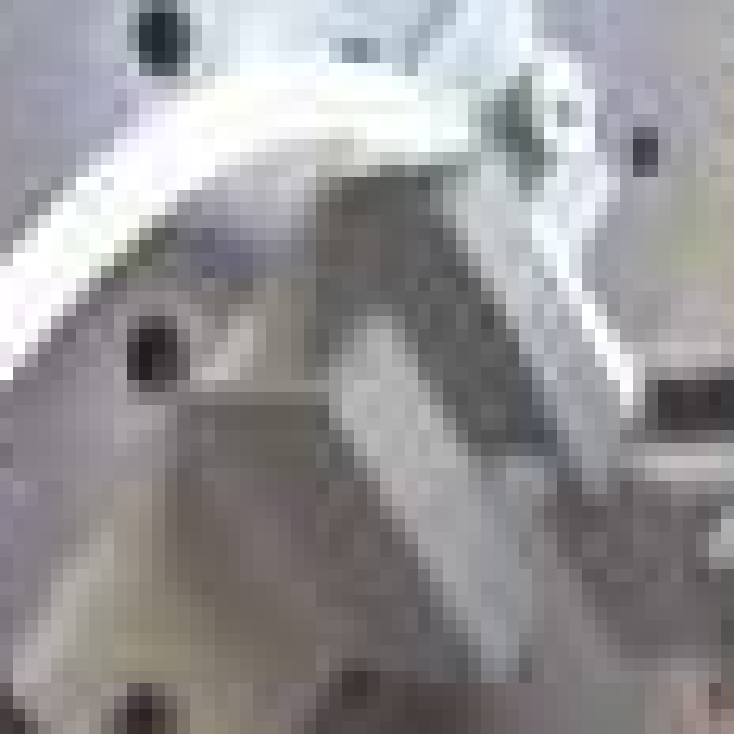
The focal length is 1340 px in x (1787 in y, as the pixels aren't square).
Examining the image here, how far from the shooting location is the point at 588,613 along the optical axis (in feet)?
0.566

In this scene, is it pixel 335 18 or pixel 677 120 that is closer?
pixel 335 18

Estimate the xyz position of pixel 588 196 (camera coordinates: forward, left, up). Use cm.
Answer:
(17.0, -2.8, 1.7)

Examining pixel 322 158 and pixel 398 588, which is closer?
pixel 398 588

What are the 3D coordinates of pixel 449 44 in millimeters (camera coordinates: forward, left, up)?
(157, -10, 29)

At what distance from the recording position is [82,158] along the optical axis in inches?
5.12

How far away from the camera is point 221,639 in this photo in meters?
0.135

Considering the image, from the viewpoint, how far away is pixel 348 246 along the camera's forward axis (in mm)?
143

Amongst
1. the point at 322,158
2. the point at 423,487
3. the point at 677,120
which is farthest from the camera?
the point at 677,120

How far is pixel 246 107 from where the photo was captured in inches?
4.94

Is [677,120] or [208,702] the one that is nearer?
[208,702]

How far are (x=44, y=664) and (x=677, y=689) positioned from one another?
9.8 centimetres

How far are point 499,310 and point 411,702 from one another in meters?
0.043

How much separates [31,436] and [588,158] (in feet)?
0.259

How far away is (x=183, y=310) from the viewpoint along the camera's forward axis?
0.449 feet

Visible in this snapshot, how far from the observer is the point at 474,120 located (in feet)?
0.523

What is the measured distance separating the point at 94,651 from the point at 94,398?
0.062 feet

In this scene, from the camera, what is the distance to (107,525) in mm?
127

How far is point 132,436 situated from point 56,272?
0.021m

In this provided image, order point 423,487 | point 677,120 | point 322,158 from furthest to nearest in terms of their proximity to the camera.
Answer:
1. point 677,120
2. point 322,158
3. point 423,487

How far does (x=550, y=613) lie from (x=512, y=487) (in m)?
0.014

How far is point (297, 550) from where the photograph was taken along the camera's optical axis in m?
0.136

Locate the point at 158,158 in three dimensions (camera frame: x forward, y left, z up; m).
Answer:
(0.121, 0.019, 0.014)
